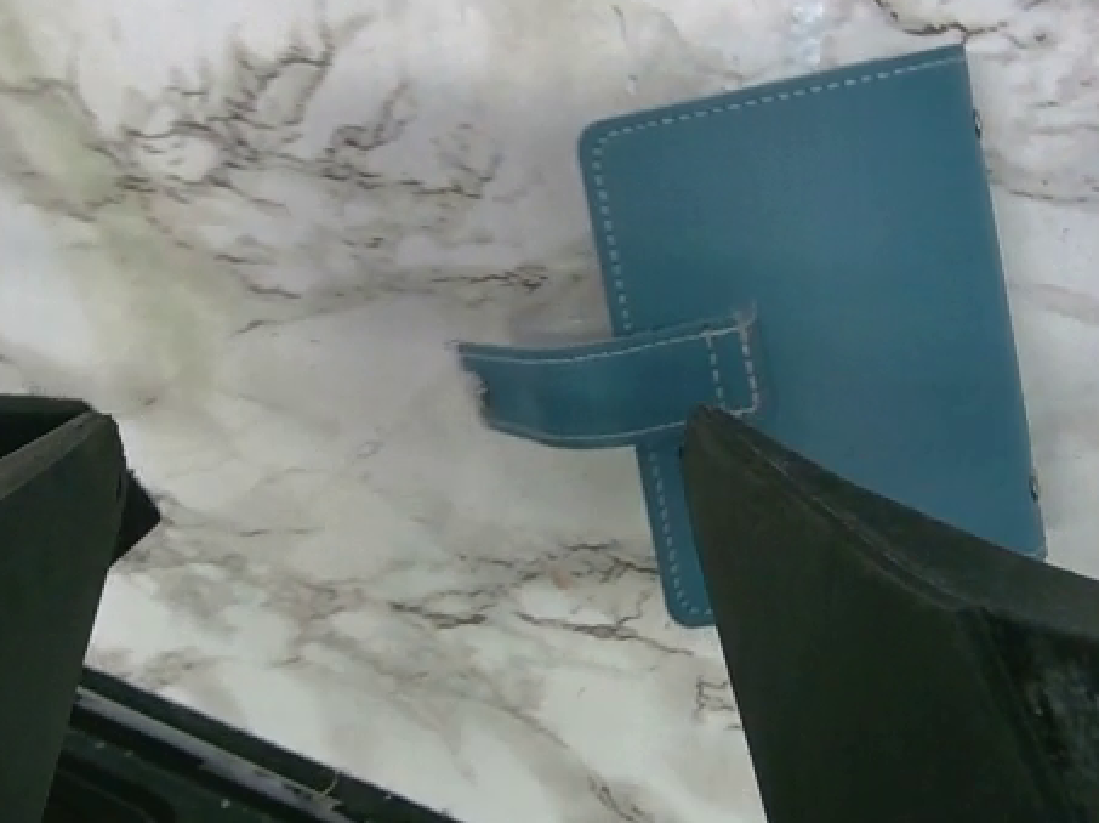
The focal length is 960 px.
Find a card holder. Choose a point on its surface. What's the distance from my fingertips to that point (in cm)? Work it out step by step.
Where the fingertips would meet: at (399, 435), depth ≈ 14.9 cm
Card holder: at (826, 292), depth ≈ 19.1 cm
Ahead = object depth − fingertip depth = 19.1 − 14.9 = 4.2 cm
Right of the fingertips ≈ 8.4 cm
Down from the fingertips ≈ -2.3 cm
Straight-line distance = √(ahead² + right² + down²) = √(4.2² + 8.4² + (-2.3)²) = 9.7 cm
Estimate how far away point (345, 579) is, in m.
0.289
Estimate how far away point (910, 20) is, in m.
0.193
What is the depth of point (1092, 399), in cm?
19.2
